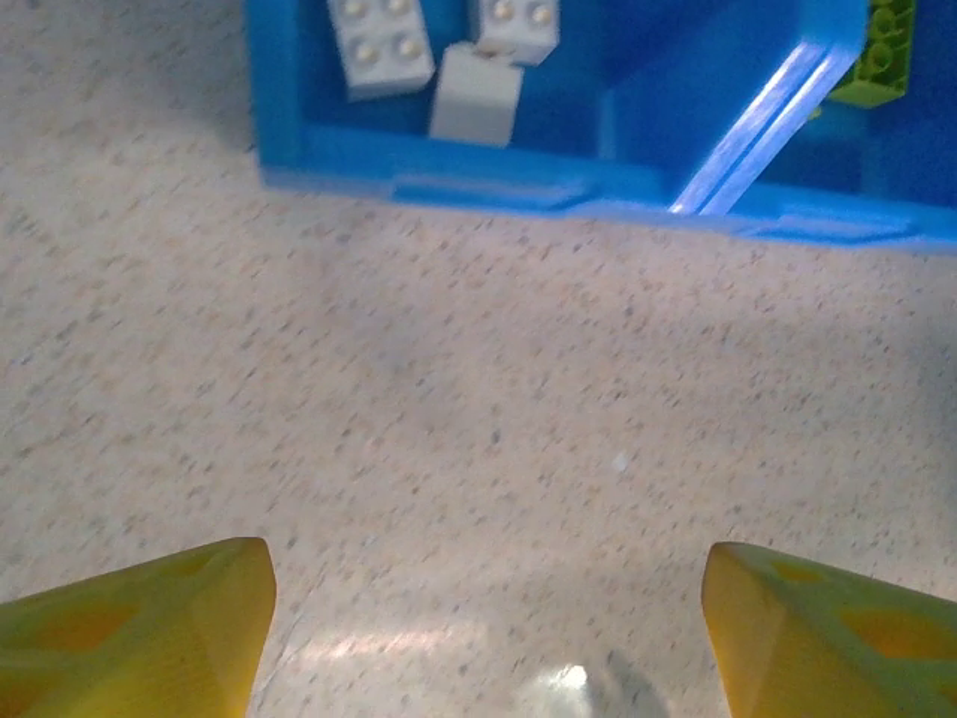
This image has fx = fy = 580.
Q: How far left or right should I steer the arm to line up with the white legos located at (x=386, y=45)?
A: 3.8 centimetres left
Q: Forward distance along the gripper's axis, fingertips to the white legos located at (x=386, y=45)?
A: around 17.1 centimetres
